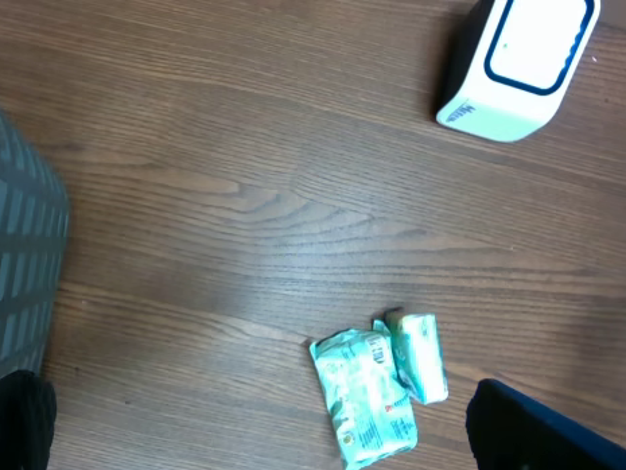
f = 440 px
Going sideways from the left border of the picture to the scanner, would the path cross the packets @ (370, 401)'s horizontal position?
yes

Suppose the camera were aimed squarely at the scanner. Which way, right or left, should it pan to center the packets @ (370, 401)?
left

